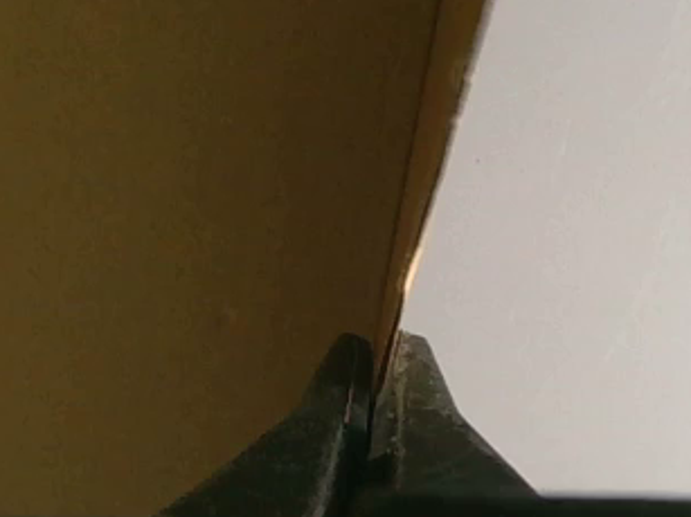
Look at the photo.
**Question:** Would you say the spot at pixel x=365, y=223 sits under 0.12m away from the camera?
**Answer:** No

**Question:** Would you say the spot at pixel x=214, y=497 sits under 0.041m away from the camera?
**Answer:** No

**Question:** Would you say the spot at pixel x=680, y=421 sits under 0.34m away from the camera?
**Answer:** No

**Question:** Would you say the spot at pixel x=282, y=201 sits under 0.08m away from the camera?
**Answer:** No

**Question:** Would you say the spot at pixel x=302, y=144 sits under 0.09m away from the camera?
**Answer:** No

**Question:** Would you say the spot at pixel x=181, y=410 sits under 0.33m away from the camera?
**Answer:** Yes

